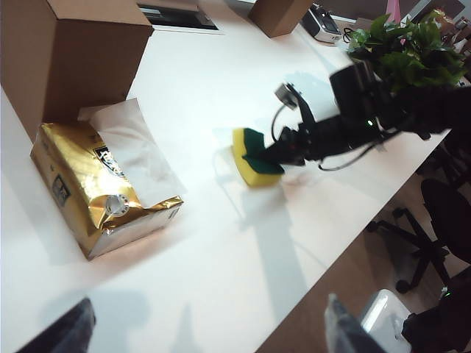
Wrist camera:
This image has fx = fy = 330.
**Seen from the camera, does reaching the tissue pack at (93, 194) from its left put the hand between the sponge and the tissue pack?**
no

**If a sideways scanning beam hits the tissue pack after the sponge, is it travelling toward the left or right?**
left

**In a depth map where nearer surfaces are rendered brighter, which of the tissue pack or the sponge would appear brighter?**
the tissue pack

